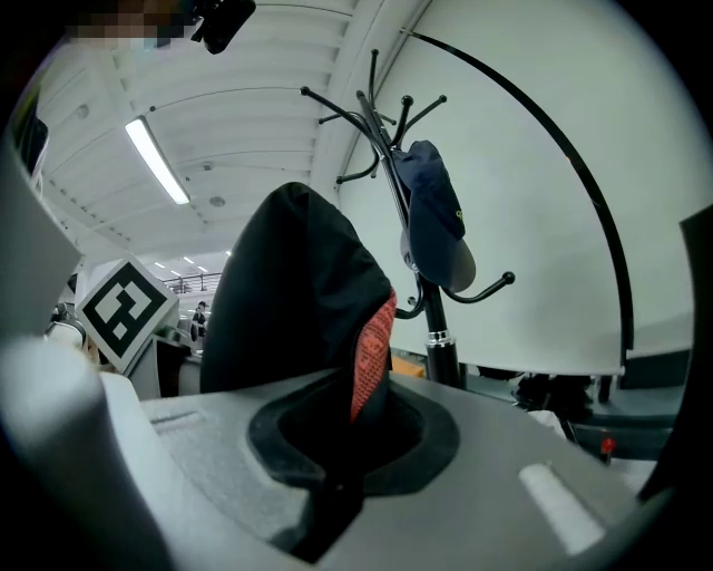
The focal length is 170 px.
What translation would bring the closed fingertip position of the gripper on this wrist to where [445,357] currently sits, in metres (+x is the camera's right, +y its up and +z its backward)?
(0.145, -0.064, -0.130)

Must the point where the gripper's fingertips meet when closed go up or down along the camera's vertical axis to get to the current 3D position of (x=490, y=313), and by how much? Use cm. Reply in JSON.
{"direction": "down", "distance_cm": 5.1}

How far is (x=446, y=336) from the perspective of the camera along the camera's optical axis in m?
0.24

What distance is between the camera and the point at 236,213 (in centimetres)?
228.4

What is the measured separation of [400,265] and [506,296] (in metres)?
0.60

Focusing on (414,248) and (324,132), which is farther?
(324,132)

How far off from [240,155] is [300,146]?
0.71 meters

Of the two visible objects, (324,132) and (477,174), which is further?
(324,132)

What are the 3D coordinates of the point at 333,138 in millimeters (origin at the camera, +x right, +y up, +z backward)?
(-237, 1421, -1342)

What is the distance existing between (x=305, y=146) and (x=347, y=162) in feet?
1.84

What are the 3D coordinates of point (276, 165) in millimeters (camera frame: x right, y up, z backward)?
(-1016, 1480, -1735)

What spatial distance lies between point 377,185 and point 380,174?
85mm

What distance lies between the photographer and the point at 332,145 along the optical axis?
141.7 cm

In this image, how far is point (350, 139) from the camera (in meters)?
1.37

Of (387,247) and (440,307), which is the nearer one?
(440,307)

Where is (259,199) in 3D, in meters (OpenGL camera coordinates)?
(-1.492, 1.277, -2.171)

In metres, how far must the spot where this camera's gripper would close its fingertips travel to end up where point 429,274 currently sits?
0.17

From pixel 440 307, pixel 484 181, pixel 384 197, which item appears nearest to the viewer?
pixel 440 307

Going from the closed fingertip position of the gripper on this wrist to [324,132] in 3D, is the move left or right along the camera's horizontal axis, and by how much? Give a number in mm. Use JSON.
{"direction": "left", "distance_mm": 306}

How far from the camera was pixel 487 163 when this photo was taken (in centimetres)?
40.8

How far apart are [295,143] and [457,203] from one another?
7.094 feet

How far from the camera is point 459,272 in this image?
281 mm

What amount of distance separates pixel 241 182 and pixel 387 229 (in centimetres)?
212.3

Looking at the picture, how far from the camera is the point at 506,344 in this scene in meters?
0.43

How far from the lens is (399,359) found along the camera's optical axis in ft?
2.32

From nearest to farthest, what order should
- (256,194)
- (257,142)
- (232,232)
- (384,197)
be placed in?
(384,197), (257,142), (256,194), (232,232)

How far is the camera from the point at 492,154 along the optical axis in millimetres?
379
